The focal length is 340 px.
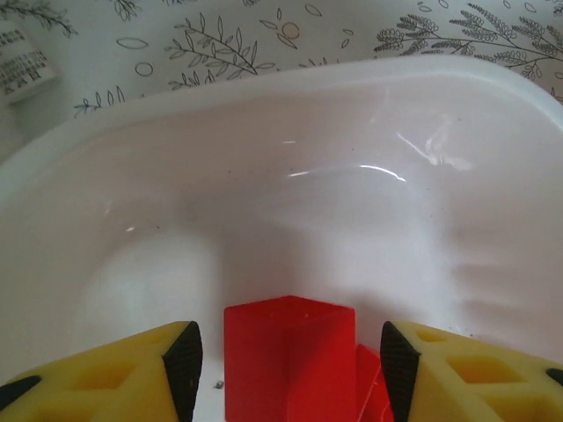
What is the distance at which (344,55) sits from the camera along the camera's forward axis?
0.490 ft

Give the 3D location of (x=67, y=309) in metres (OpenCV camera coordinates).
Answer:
(-0.077, 0.035, 0.120)

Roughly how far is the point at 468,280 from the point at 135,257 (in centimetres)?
12.9

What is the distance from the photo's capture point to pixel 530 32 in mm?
168

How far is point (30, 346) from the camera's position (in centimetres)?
11.5

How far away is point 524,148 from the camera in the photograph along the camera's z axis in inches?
3.77

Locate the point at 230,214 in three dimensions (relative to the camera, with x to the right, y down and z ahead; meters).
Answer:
(-0.021, 0.001, 0.131)

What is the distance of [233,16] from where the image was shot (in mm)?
142

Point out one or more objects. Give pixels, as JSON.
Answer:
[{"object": "red brick", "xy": [291, 355]}, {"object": "white tray", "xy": [263, 106]}]

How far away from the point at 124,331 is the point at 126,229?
0.04 meters

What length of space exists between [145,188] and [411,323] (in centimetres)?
9.6

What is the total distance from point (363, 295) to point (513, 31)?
0.15 meters

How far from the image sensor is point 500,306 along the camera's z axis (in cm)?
12.6

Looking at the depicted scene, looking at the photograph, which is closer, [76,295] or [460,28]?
[76,295]

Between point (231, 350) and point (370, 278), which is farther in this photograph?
point (370, 278)

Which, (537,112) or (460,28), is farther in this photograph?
(460,28)

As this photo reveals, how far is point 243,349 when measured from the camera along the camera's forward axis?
0.375 ft

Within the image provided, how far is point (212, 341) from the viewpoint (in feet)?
0.43
